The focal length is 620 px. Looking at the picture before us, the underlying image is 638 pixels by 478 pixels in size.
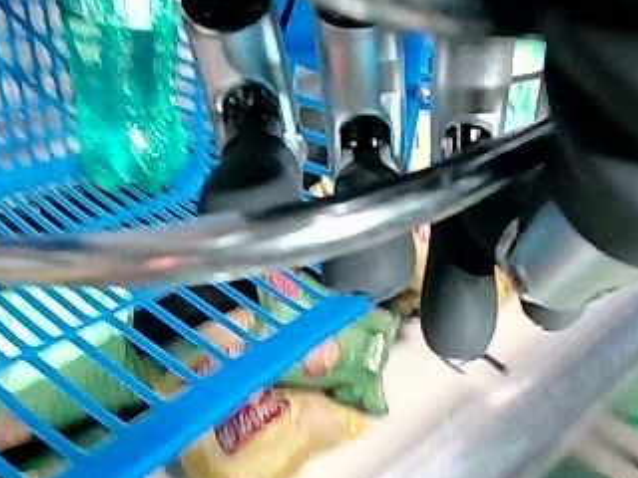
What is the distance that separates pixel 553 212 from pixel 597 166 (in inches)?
0.68

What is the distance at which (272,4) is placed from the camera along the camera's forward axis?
5.42 inches

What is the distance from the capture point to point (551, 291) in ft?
0.327

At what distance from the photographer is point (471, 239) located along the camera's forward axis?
124 millimetres

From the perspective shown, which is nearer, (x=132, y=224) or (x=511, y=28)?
(x=511, y=28)

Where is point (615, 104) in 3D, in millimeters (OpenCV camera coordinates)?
(30, -14, 64)

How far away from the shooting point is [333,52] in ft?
0.477

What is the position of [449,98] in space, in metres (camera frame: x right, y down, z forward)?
(0.030, -0.031, 0.143)

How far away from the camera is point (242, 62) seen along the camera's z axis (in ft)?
0.460

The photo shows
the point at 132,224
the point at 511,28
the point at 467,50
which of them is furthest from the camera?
the point at 132,224

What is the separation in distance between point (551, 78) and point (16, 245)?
0.248 ft

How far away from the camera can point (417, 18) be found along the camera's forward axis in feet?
0.241

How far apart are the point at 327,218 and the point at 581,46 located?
0.039 m

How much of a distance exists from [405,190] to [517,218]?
2.5 centimetres

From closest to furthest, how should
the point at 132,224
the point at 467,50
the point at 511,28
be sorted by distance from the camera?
the point at 511,28 → the point at 467,50 → the point at 132,224

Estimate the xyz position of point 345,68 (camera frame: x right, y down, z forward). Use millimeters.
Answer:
(7, -39, 147)

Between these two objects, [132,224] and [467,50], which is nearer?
[467,50]

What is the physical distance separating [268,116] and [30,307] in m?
0.212

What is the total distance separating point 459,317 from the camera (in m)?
0.137

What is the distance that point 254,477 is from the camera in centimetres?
55.9

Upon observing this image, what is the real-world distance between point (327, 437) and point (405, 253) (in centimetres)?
52.4

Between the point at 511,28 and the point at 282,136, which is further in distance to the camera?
the point at 282,136

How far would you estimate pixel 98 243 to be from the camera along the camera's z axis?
0.087 m
